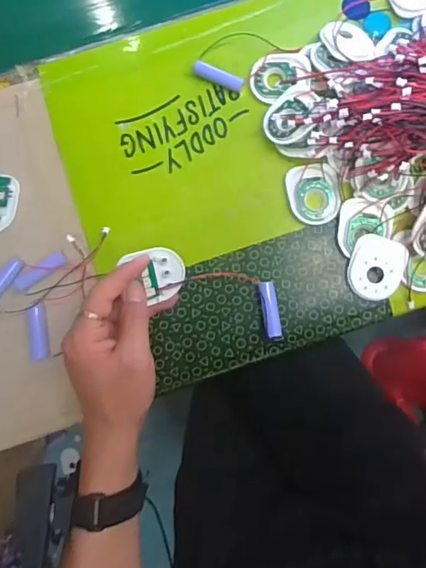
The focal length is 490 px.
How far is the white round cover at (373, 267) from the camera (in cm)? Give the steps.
Edge pixels: (373, 234), (373, 301)
Physical span ≈ 6.1 cm
Apparent span = 301 − 234 = 67 px
Distance from the camera = focal length × physical span ÷ apparent span = 490 × 6.1 ÷ 67 = 44.6 cm
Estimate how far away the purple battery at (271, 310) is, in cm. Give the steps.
Edge pixels: (265, 281), (275, 340)
Physical span ≈ 5.4 cm
Apparent span = √((275 − 265)² + (340 − 281)²) = 60 px
Distance from the camera = focal length × physical span ÷ apparent span = 490 × 5.4 ÷ 60 = 44.1 cm
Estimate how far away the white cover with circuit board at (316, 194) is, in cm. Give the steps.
Edge pixels: (313, 163), (313, 225)
Physical span ≈ 5.8 cm
Apparent span = 225 − 163 = 62 px
Distance from the camera = focal length × physical span ÷ apparent span = 490 × 5.8 ÷ 62 = 45.8 cm
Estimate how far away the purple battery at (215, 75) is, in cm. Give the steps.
Edge pixels: (193, 66), (242, 87)
Physical span ≈ 5.3 cm
Apparent span = √((242 − 193)² + (87 − 66)²) = 53 px
Distance from the camera = focal length × physical span ÷ apparent span = 490 × 5.3 ÷ 53 = 49.0 cm
